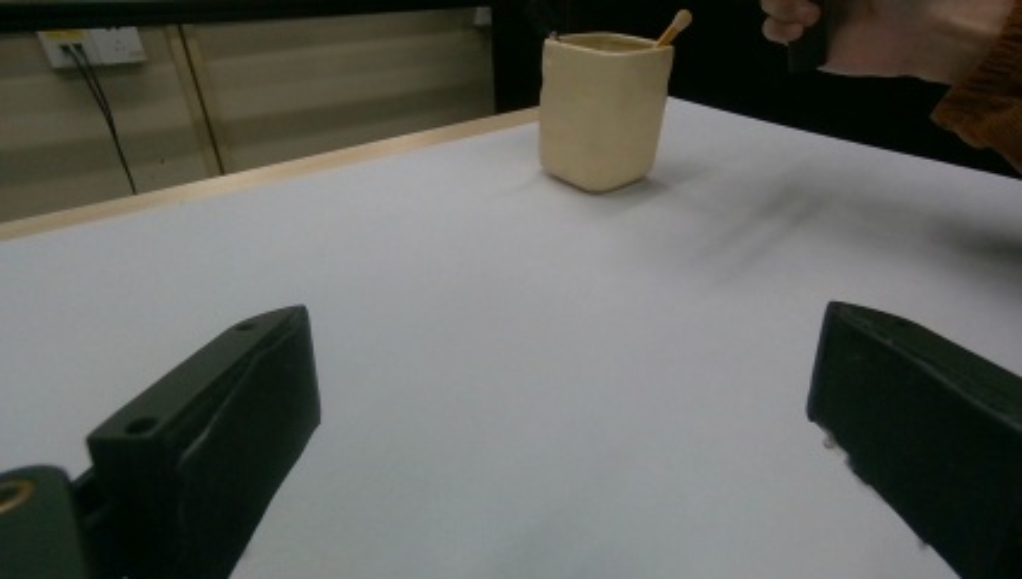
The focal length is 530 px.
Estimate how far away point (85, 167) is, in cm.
118.0
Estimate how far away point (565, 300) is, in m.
0.307
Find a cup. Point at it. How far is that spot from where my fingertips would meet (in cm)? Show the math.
Where the fingertips would meet: at (556, 324), depth ≈ 11.4 cm
Cup: at (606, 68), depth ≈ 37.6 cm
Ahead = object depth - fingertip depth = 37.6 - 11.4 = 26.2 cm
Right of the fingertips ≈ 5.8 cm
Down from the fingertips ≈ -16.7 cm
Straight-line distance = sqrt(ahead^2 + right^2 + down^2) = sqrt(26.2^2 + 5.8^2 + (-16.7)^2) = 31.6 cm
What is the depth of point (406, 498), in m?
0.196
